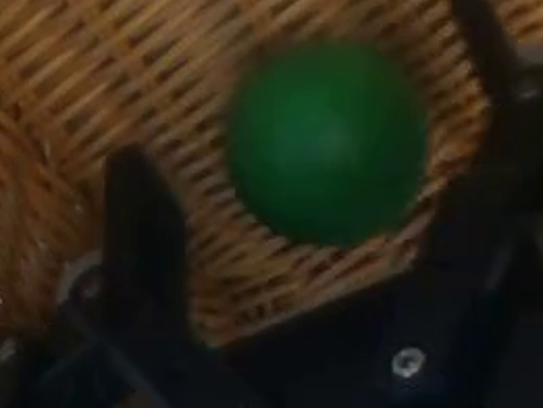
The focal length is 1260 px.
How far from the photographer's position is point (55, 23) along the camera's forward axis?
10.65 inches

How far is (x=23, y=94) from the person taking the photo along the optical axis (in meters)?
0.277

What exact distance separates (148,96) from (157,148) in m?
0.013

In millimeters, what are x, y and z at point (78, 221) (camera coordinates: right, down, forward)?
(-45, 4, 291)

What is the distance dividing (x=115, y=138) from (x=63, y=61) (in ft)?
0.072

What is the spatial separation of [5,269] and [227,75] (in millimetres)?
65

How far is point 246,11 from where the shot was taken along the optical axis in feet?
0.900

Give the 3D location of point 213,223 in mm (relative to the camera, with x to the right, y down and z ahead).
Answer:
(-14, 5, 302)

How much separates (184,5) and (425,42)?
54mm

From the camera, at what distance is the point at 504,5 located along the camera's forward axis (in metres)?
0.280

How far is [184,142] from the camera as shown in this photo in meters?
0.289

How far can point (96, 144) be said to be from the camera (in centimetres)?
28.6

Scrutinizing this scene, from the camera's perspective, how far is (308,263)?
310 mm

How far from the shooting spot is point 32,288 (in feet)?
0.901

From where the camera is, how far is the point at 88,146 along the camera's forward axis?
287mm

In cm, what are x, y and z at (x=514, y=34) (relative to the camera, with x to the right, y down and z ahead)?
(5.2, -3.6, 28.3)
